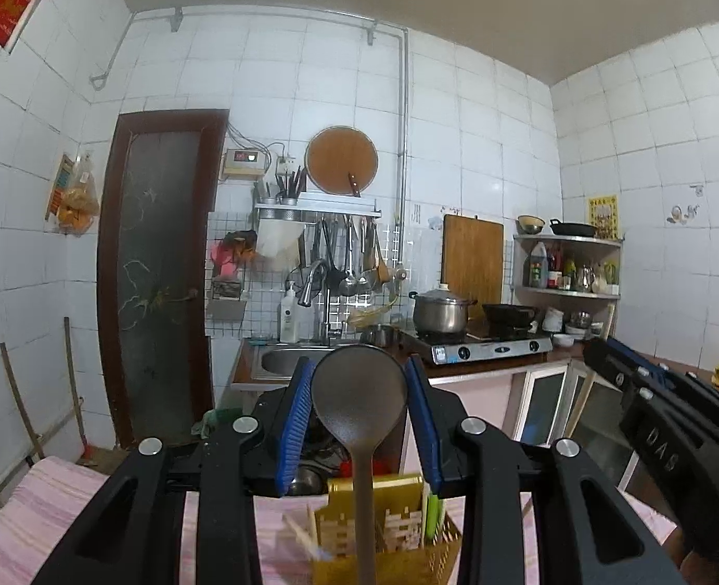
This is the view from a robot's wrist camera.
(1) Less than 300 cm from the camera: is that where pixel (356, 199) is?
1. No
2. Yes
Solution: 2.
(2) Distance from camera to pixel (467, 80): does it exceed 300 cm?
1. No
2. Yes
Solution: 1.
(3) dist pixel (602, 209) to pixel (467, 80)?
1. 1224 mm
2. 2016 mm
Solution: 1.
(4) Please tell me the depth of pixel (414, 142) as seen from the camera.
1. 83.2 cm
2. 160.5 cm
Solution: 2.
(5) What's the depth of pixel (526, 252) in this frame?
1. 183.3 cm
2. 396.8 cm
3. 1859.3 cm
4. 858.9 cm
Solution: 1.
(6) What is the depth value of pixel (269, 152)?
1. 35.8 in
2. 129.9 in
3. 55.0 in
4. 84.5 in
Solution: 3.
